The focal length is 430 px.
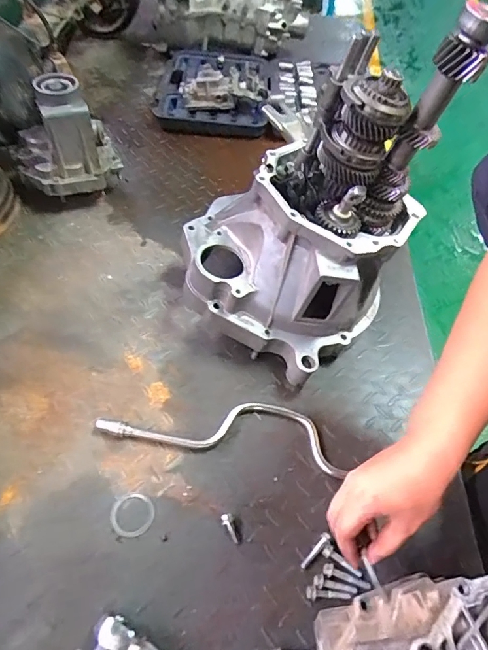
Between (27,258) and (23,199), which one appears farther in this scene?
(23,199)

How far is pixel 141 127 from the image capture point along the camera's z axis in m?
1.050

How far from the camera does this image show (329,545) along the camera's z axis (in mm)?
501

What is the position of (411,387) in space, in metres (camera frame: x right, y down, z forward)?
(0.256, 0.096, 0.654)

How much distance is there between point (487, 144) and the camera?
2.058 metres

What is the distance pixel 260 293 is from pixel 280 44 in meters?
1.173

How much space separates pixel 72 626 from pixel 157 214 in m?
0.689

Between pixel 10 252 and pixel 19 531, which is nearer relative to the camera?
pixel 19 531

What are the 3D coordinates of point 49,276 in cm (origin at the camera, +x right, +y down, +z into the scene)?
(-33.6, -8.3, 73.7)

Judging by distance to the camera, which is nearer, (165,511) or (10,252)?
(165,511)

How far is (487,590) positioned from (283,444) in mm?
287

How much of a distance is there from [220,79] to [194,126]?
5.67 inches

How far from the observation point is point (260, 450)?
0.580 metres

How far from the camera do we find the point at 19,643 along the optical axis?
43.4 cm

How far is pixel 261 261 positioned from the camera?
59.2 cm

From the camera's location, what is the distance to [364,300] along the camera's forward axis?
63.0 cm

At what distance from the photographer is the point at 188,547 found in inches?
19.80

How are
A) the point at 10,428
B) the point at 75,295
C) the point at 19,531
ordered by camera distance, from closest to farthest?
the point at 19,531 → the point at 10,428 → the point at 75,295

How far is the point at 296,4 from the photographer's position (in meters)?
1.335

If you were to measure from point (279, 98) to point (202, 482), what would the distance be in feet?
3.121

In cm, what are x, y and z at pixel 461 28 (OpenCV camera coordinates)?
(21.5, -29.3, 42.1)

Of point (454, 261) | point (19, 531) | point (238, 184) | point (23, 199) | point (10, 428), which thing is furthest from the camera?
point (454, 261)

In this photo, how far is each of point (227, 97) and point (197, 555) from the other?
1029 millimetres
